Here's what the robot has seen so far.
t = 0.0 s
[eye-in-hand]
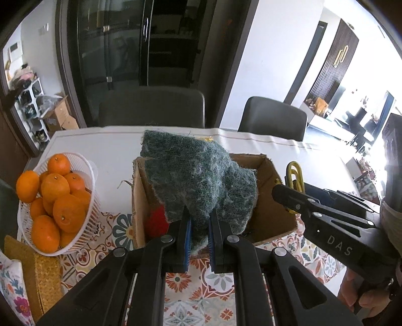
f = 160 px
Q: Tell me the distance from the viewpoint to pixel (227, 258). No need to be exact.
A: Looks like 7 cm.
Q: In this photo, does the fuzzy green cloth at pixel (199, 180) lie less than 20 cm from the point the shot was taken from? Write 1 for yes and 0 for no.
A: 1
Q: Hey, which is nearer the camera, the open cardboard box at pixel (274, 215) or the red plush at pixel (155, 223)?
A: I'd say the red plush.
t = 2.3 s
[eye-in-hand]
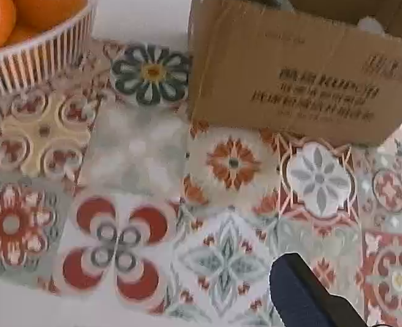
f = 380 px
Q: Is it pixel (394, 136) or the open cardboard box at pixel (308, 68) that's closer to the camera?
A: The open cardboard box at pixel (308, 68), I think.
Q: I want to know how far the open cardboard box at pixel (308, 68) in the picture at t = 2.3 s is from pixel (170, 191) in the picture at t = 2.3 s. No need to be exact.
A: I get 16 cm.
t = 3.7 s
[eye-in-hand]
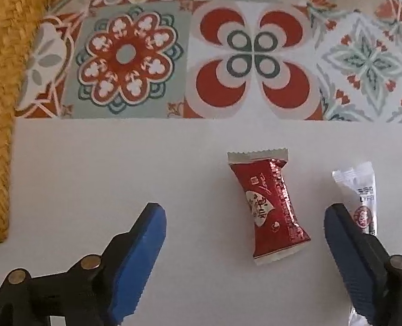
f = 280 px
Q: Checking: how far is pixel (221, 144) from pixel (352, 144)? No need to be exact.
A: It's about 9 cm.
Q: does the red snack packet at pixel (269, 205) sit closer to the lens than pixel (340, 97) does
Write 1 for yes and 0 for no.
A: 1
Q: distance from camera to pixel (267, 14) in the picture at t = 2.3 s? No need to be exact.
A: Maybe 26 cm.
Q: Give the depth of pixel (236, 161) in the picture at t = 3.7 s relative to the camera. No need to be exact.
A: 16 cm.
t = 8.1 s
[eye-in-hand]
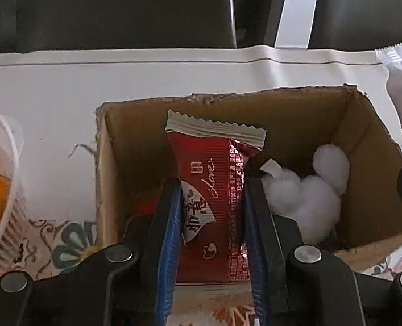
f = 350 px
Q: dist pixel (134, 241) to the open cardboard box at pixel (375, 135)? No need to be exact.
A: My estimate is 26 cm.
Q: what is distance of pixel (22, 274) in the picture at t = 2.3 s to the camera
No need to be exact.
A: I'd say 27 cm.
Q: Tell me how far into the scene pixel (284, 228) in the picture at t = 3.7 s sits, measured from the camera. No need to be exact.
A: Roughly 15 cm.
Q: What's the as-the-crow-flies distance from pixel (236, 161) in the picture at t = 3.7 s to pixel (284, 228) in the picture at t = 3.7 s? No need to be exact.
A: About 5 cm, straight-line.
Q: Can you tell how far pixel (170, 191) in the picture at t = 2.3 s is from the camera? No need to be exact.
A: It's roughly 33 cm from the lens.
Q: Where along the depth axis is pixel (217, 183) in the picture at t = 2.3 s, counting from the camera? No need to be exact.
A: That's 35 cm.
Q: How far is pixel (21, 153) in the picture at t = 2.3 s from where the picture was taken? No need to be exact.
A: Around 32 cm.
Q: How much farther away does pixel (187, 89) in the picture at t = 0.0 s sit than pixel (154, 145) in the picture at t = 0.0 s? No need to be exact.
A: Roughly 35 cm.
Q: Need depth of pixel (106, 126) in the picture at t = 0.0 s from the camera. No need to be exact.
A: That's 45 cm.
